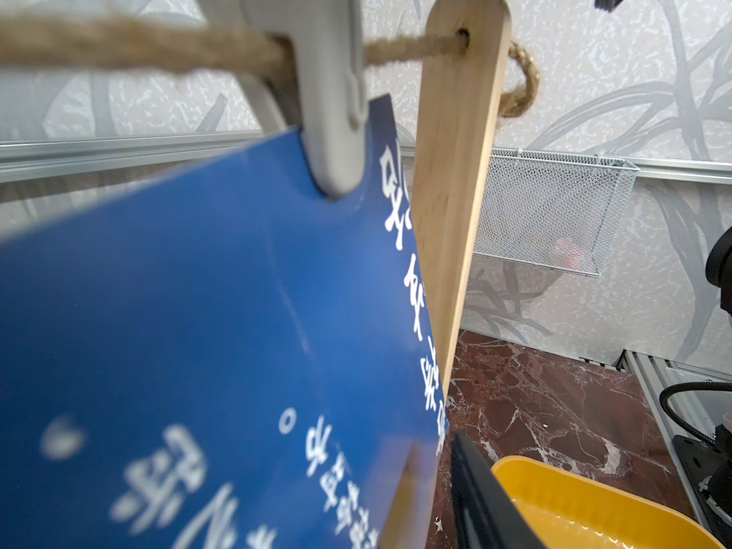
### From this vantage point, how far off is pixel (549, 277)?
It's 66.1 cm away.

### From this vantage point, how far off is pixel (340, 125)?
It's 6.5 cm away.

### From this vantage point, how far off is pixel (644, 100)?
It's 48.9 cm away.

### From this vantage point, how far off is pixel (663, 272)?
It's 56.4 cm away.

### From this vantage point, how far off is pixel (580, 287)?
It's 64.1 cm away.

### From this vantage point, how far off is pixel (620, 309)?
It's 62.3 cm away.

